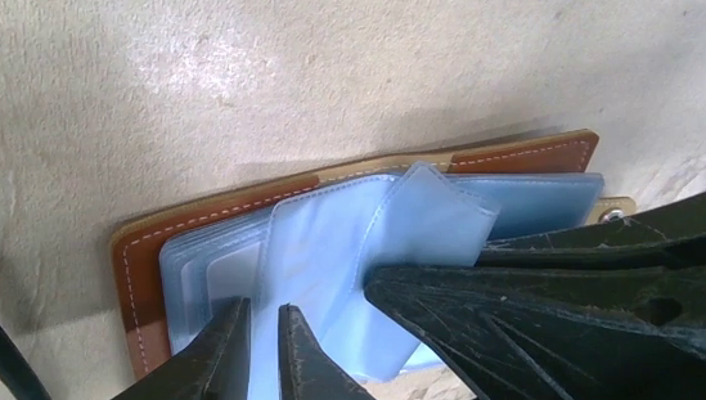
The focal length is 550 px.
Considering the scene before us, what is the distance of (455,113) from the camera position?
17.2 cm

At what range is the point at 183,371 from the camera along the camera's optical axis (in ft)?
0.298

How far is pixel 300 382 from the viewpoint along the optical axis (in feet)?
0.290

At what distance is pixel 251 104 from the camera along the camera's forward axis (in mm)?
130

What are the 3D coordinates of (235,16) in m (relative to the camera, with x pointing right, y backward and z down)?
(-0.025, -0.116, -0.039)

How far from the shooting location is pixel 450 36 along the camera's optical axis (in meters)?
0.154

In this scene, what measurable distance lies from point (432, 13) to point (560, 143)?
0.078 meters

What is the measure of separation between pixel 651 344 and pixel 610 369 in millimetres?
14

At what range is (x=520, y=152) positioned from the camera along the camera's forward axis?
0.185 metres

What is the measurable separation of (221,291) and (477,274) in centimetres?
7.2

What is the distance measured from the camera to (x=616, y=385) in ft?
0.497

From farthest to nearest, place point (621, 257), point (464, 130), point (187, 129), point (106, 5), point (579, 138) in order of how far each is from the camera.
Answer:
point (579, 138)
point (464, 130)
point (621, 257)
point (187, 129)
point (106, 5)

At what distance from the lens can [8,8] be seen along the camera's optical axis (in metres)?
0.091

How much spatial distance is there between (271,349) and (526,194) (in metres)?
0.095

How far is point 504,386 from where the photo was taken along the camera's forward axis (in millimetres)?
168

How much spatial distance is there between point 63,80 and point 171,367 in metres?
0.059

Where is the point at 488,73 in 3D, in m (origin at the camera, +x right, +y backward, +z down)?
(0.039, -0.170, -0.037)

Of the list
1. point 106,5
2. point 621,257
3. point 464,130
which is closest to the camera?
point 106,5

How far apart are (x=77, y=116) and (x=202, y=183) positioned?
3.5cm

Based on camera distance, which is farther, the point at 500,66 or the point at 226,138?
the point at 500,66

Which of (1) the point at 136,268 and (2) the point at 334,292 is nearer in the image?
(1) the point at 136,268

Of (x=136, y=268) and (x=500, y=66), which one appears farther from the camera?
(x=500, y=66)

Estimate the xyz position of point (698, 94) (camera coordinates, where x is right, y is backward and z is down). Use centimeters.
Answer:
(14.5, -25.1, -4.4)
